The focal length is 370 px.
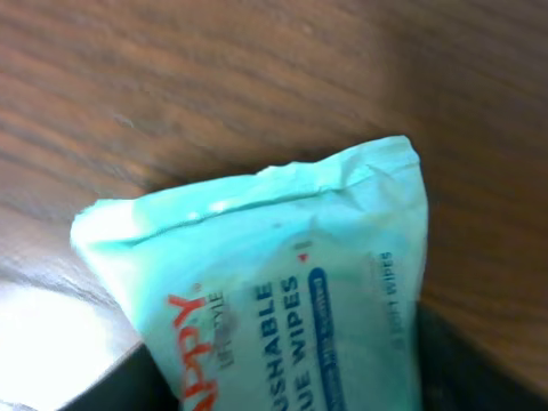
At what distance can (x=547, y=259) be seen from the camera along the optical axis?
11.0 centimetres

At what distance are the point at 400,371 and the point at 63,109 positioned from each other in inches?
4.06

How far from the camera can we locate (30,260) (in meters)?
0.097

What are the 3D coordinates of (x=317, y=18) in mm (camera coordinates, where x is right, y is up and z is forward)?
(12, 52, 103)

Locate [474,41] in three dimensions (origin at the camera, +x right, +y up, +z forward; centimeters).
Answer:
(6.0, 4.9, 10.7)

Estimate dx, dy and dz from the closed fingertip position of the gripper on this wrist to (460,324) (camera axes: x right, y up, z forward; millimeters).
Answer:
(51, -1, 13)

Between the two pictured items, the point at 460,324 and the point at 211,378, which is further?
the point at 460,324

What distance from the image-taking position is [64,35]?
3.84 inches

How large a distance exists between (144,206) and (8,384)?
60 mm

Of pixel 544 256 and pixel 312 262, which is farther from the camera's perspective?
pixel 544 256

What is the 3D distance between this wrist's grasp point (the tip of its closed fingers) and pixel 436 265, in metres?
0.048

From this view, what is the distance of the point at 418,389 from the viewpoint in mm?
77

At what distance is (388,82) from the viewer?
10.5 cm

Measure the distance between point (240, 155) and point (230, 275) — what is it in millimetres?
39

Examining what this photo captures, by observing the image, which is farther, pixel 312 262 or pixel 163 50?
pixel 163 50

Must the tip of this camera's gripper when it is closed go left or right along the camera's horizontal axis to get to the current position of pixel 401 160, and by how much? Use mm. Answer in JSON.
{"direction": "right", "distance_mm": 30}

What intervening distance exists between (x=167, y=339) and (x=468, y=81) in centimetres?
10.6

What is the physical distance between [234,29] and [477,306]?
0.349ft

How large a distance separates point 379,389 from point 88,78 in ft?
0.336

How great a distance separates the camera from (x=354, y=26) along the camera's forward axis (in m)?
0.104

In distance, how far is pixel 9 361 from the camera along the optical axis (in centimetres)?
9.7

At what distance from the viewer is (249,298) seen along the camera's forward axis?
72 millimetres

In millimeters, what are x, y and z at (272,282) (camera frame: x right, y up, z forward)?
(0, -15, 74)

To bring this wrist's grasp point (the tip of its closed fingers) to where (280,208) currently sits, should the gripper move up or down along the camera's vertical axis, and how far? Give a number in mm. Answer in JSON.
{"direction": "up", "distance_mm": 34}

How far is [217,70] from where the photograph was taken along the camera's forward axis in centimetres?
10.1
